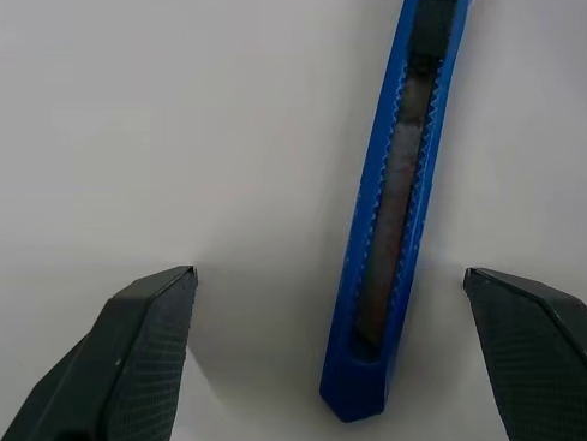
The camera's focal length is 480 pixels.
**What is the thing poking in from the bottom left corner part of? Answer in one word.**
Gripper

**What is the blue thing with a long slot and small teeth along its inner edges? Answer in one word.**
Cutter

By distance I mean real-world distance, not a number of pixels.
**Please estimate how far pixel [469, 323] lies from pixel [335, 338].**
3.0 cm

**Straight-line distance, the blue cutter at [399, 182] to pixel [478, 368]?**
4.3 cm

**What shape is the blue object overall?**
It is long and narrow, with angled corners at its lower end.

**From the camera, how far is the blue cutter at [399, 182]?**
9.9 cm

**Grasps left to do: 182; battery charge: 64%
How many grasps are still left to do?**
182 grasps

